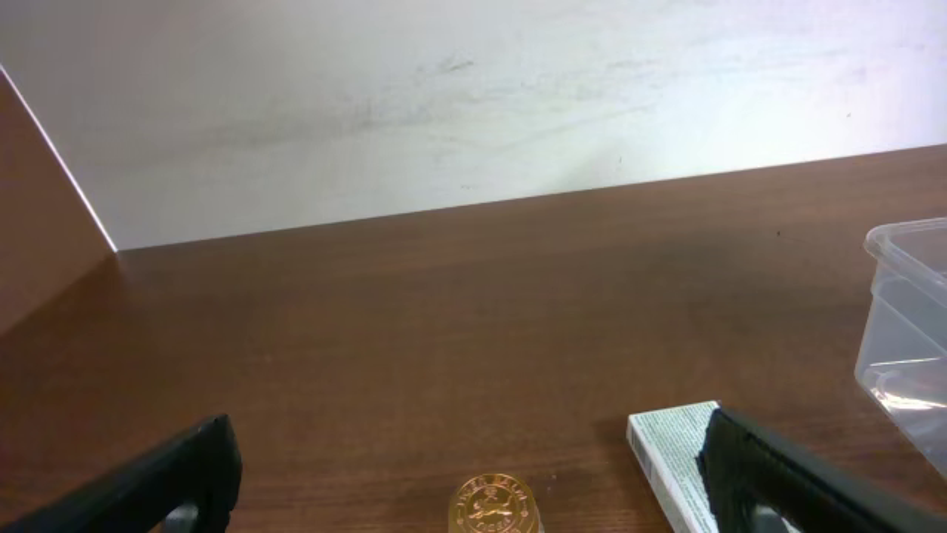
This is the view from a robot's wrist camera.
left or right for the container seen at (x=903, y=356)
Right.
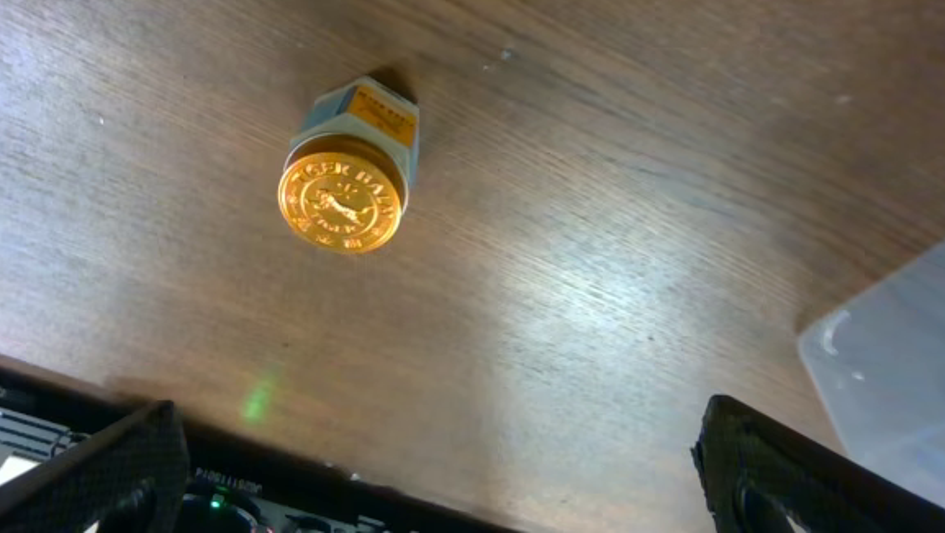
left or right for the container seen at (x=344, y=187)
Left.
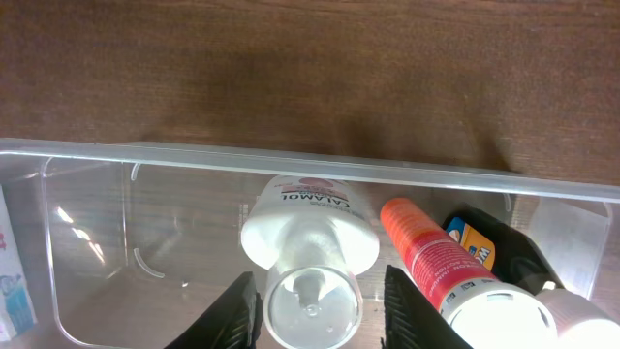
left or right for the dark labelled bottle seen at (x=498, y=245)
Right.
